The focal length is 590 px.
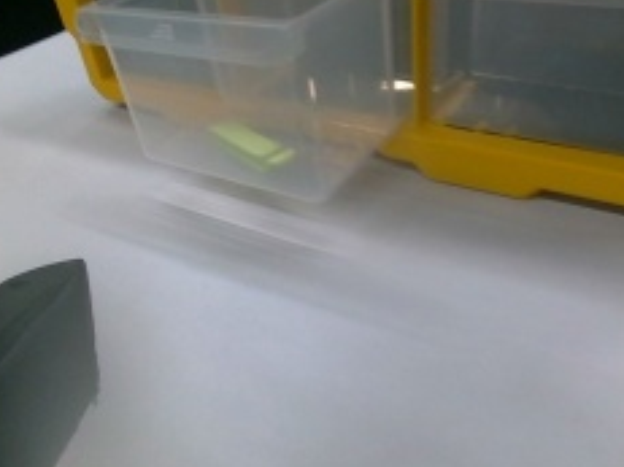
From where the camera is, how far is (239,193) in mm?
312

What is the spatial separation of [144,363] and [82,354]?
141 mm

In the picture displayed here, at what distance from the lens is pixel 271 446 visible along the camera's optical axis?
0.605 feet

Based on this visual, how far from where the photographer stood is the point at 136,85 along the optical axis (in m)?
0.273

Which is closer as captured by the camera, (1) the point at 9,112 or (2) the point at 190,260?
(2) the point at 190,260

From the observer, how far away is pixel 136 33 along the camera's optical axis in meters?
0.242

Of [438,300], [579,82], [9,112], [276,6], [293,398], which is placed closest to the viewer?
[293,398]

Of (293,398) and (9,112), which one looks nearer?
(293,398)

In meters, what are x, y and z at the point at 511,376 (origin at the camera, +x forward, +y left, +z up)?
(0.195, -0.067, -0.048)

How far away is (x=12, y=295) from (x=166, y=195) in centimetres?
24.5

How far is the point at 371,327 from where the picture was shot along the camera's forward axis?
0.725 feet

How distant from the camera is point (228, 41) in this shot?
21.5cm

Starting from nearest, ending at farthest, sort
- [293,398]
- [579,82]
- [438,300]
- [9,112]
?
[293,398], [438,300], [579,82], [9,112]

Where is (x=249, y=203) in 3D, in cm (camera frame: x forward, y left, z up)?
(30.2, 3.2, 1.5)

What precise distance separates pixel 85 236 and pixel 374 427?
7.27 inches

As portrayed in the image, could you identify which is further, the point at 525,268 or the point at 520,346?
the point at 525,268

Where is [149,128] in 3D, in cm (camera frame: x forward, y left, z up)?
(28.6, 7.9, 5.1)

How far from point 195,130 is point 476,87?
0.434ft

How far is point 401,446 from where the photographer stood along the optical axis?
0.179m

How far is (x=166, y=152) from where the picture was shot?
290 mm

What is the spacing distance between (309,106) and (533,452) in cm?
14.2

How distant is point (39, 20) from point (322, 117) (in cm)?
61.7

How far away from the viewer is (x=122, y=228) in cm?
29.8
